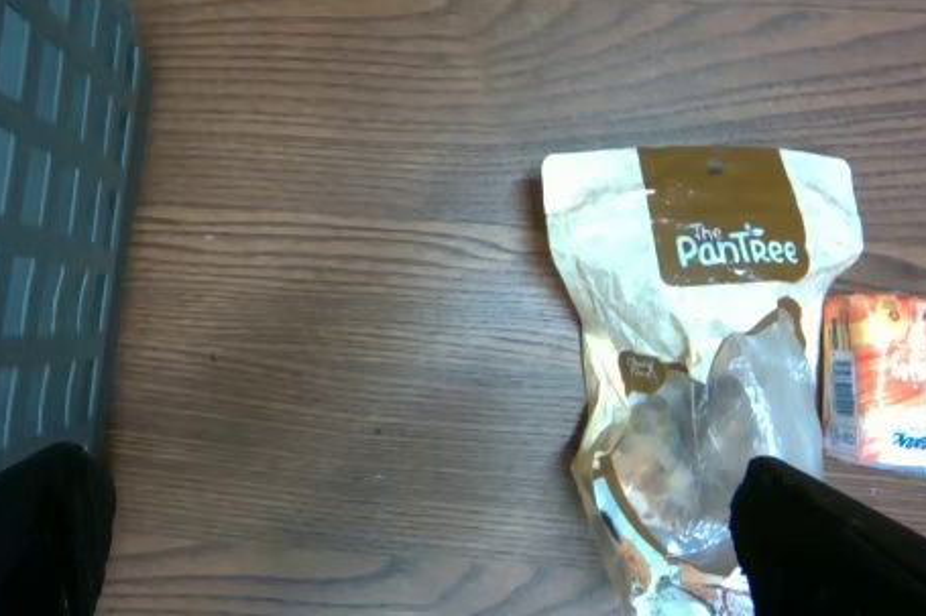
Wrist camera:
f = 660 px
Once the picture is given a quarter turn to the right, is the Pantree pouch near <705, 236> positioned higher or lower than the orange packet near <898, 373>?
Higher.

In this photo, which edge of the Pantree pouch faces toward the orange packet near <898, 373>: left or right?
Right.

